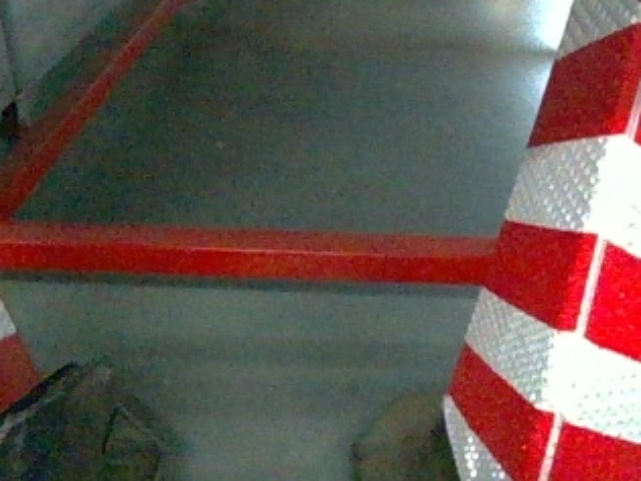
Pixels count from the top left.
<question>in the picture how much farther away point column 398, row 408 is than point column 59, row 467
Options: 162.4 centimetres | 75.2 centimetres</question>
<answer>75.2 centimetres</answer>
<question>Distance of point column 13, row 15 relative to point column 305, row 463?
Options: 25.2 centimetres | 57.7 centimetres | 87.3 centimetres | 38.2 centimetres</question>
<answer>87.3 centimetres</answer>
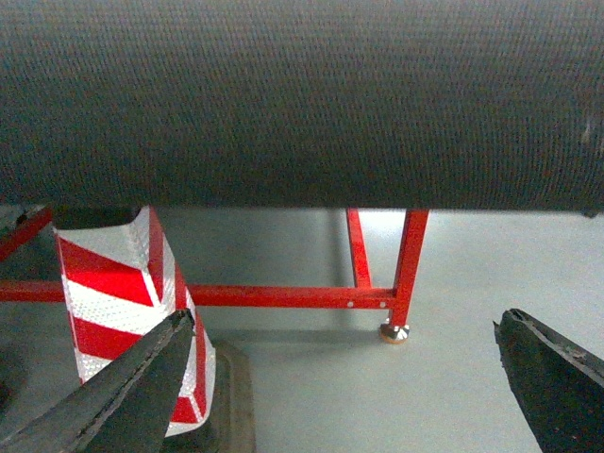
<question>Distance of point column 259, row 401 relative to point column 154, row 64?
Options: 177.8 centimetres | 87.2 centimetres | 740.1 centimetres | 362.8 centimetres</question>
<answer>87.2 centimetres</answer>
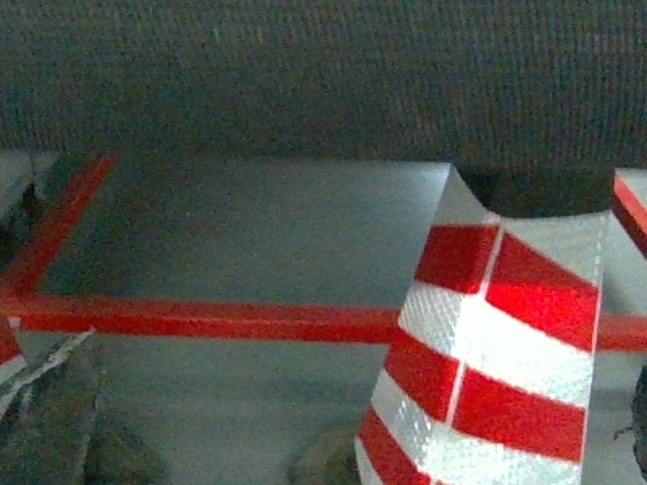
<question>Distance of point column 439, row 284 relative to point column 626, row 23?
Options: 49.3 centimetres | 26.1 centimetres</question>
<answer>49.3 centimetres</answer>
